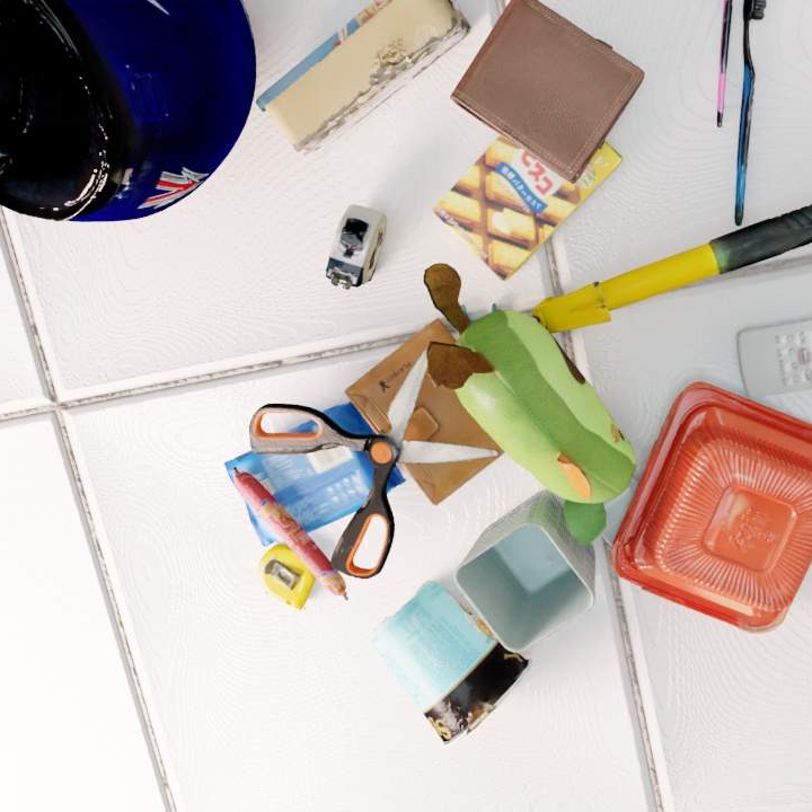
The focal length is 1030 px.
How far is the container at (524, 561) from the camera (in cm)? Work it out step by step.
Edges: (480, 620), (591, 547)
Real span parallel to the image plane ≈ 11.4 cm
Span in the image = √((591 − 480)² + (620 − 547)²) = 133 px
Distance from the camera = focal length × real span / span in the image = 1030 × 11.4 / 133 = 88.3 cm
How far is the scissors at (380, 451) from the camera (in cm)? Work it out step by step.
Edges: (331, 564), (499, 450)
Real span parallel to the image plane ≈ 17.2 cm
Span in the image = √((499 − 331)² + (564 − 450)²) = 203 px
Distance from the camera = focal length × real span / span in the image = 1030 × 17.2 / 203 = 87.3 cm
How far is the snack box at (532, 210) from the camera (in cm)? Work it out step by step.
Edges: (607, 142), (486, 266)
Real span parallel to the image plane ≈ 14.3 cm
Span in the image = √((607 − 486)² + (266 − 142)²) = 173 px
Distance from the camera = focal length × real span / span in the image = 1030 × 14.3 / 173 = 85.1 cm
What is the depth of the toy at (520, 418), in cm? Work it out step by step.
Edges: (424, 273), (623, 494)
Real span parallel to the image plane ≈ 23.1 cm
Span in the image = √((623 − 424)² + (494 − 273)²) = 297 px
Distance from the camera = focal length × real span / span in the image = 1030 × 23.1 / 297 = 80.1 cm
